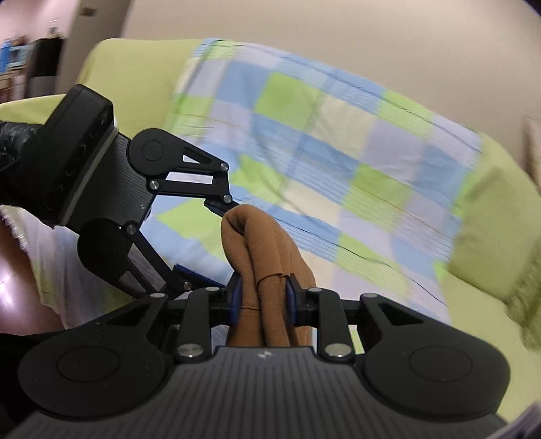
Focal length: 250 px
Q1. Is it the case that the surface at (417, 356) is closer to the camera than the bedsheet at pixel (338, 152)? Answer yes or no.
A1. Yes

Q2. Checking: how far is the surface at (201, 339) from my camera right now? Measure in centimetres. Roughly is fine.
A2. 6

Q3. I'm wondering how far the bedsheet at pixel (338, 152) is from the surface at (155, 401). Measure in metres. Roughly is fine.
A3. 0.72

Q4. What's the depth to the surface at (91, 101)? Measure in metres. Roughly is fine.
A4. 0.09

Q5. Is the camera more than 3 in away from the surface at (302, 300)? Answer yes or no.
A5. Yes

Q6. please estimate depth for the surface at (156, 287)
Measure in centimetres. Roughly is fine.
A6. 16

